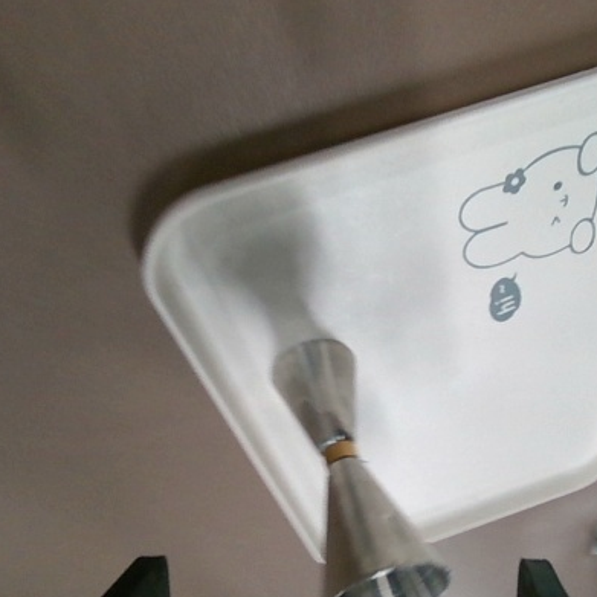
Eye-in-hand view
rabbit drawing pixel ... x=541, y=208
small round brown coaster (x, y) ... small round brown coaster not visible
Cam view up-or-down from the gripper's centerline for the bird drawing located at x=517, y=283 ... can't see any bird drawing
